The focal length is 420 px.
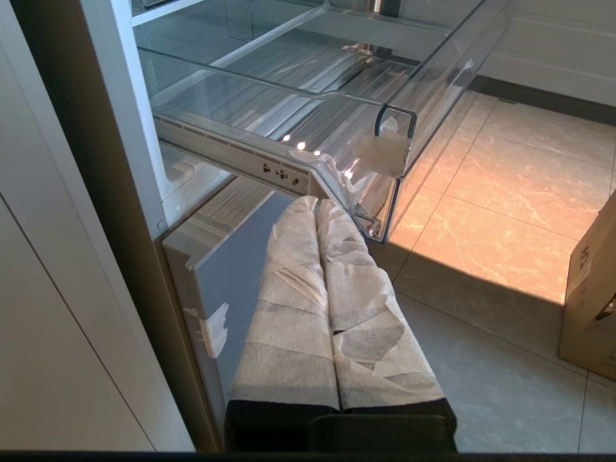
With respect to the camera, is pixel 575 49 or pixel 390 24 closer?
pixel 390 24

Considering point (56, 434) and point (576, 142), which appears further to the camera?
point (576, 142)

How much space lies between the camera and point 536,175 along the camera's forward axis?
1.918 m

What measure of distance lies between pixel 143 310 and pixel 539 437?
1.083 m

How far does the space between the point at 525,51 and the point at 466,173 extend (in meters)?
0.960

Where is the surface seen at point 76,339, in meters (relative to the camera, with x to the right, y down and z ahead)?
(-0.241, 0.113, 0.418)

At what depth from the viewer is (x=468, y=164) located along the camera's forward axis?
1942 mm

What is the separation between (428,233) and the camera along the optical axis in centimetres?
162.1

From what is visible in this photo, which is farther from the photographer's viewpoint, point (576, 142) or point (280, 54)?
point (576, 142)

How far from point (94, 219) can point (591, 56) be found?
8.546 feet

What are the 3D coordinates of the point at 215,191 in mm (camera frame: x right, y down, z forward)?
(-115, -50, 518)

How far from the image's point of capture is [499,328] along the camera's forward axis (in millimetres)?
1339

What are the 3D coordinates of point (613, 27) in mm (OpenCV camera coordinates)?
(1454, -969, 2100)

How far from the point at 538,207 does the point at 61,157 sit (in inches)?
72.05

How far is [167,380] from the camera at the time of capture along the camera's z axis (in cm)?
68.5

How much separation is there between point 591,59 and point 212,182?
2455mm

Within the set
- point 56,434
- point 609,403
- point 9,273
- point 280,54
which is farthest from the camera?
point 609,403

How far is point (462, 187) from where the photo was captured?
71.97 inches

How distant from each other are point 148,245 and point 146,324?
0.570ft

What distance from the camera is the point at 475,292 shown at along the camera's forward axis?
1.437 meters

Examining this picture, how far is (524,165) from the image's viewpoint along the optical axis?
6.430ft

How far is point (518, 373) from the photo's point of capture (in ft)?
4.056

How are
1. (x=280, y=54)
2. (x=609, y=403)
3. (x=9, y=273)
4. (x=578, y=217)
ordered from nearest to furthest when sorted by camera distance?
1. (x=9, y=273)
2. (x=280, y=54)
3. (x=609, y=403)
4. (x=578, y=217)
